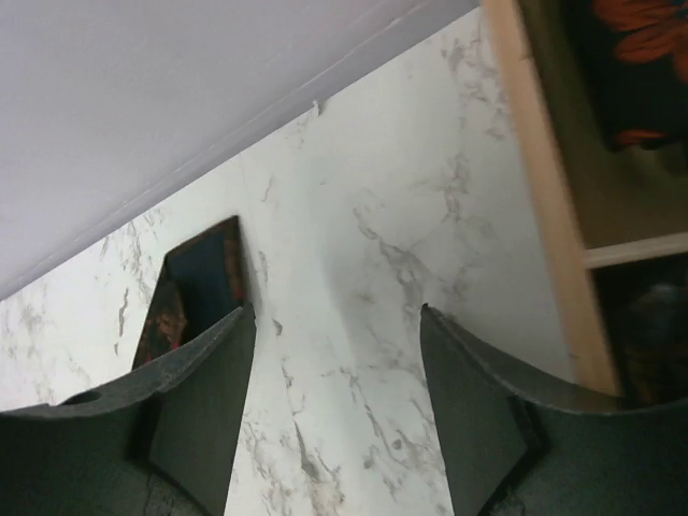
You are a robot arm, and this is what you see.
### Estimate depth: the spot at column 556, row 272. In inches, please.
3.5 in

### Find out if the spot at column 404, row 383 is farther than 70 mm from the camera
Yes

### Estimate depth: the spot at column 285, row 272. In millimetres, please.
194 mm

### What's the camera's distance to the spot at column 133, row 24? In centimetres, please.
12.9 cm

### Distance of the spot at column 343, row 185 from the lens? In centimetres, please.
17.7 cm

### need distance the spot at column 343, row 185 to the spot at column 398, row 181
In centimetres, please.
2.5 cm

